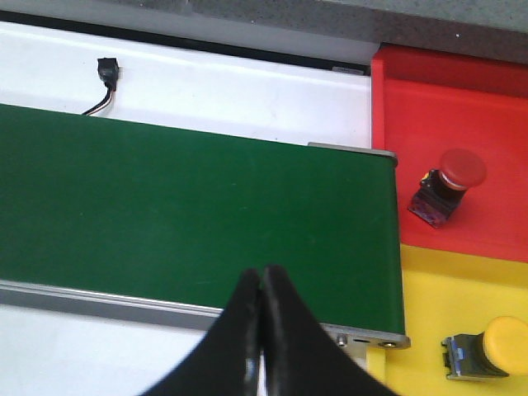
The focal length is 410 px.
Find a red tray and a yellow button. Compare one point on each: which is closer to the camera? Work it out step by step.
Red tray: pixel (439, 102), depth ≈ 48.2 cm
Yellow button: pixel (506, 332), depth ≈ 27.0 cm
Depths: 27.0 < 48.2
Answer: yellow button
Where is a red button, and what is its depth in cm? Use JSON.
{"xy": [463, 167], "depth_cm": 33.8}
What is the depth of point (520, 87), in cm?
48.0
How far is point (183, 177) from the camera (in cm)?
32.3
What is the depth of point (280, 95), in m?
0.472
